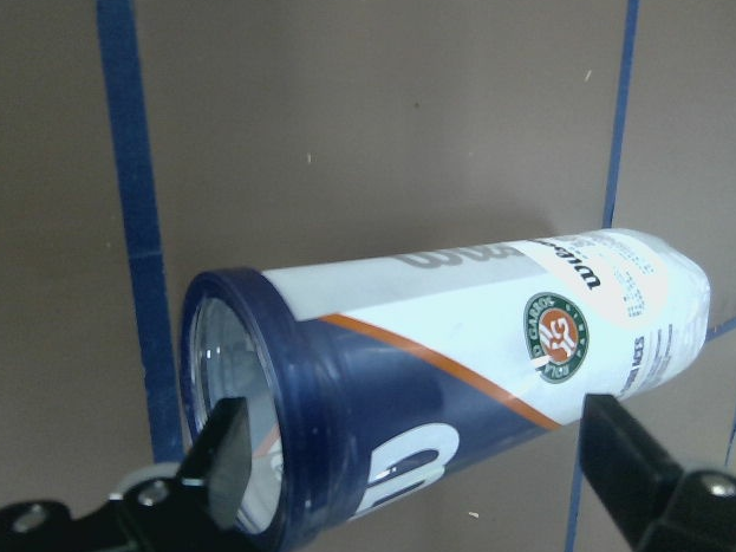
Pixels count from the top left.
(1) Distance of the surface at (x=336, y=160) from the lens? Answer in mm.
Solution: 198 millimetres
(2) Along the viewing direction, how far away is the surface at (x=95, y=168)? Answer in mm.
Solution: 154 millimetres
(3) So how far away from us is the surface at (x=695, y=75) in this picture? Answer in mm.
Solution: 320 millimetres
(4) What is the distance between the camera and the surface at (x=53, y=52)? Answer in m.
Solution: 0.143 metres
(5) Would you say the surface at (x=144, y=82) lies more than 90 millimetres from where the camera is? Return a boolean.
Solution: true
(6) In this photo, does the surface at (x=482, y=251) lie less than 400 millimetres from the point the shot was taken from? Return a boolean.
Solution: true
